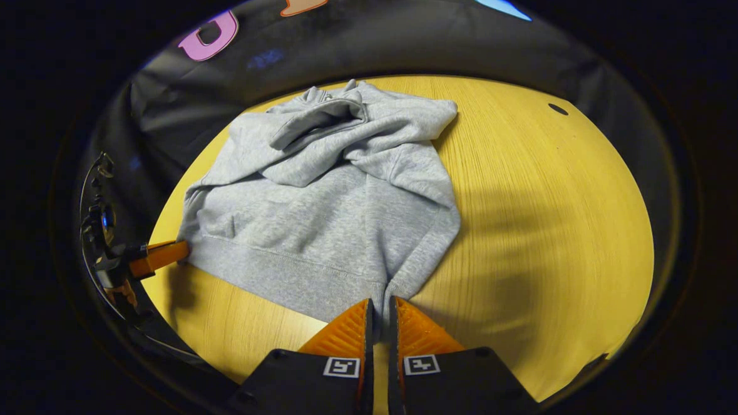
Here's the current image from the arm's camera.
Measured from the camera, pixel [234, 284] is 17.4 cm away.
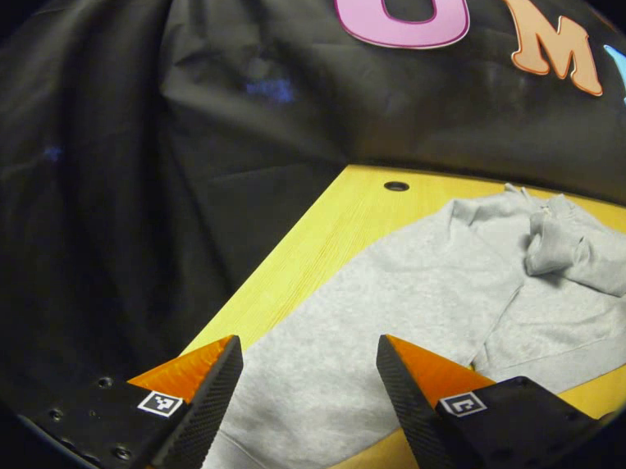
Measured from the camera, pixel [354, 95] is 48.8 cm away.
